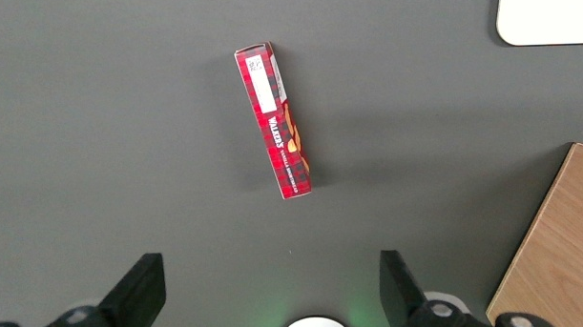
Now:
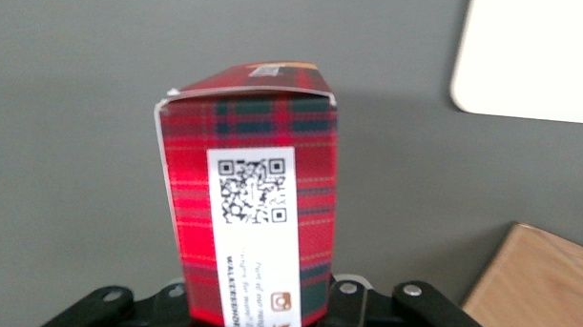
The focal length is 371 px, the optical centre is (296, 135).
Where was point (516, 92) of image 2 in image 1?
[556, 23]
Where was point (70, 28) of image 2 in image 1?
[188, 18]
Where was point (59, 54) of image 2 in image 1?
[181, 40]
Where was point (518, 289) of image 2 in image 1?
[580, 195]
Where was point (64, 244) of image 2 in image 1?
[190, 194]
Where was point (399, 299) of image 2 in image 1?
on the gripper
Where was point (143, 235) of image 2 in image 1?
[250, 181]
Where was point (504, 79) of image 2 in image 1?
[543, 12]
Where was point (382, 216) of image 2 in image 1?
[447, 148]
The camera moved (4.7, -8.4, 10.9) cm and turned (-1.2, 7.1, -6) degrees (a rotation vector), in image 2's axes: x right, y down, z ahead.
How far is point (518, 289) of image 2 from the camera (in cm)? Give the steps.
Match in image 1: (580, 195)
Lens distortion: small
Corrected for the turn = (580, 195) rotated by (1.2, -7.1, 6) degrees = (506, 207)
Parallax in y = 207 − 289 = -82 px
Pixels from centre = 207 − 135 = 72 px
Depth = (focal length × move down − pixels from centre × move ahead) / parallax = (371 × (-8.4) − 72 × 10.9) / (-82) = (-3116.4 − 784.8) / (-82) = -3901.2 / (-82) = 47.6 cm
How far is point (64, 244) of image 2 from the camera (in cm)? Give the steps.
Match in image 1: (190, 194)
Lens distortion: small
Corrected for the turn = (190, 194) rotated by (1.2, -7.1, 6) degrees = (133, 174)
Parallax in y = 174 − 244 = -70 px
Pixels from centre = 174 − 135 = 39 px
Depth = (focal length × move down − pixels from centre × move ahead) / parallax = (371 × (-8.4) − 39 × 10.9) / (-70) = (-3116.4 − 425.1) / (-70) = -3541.5 / (-70) = 50.6 cm
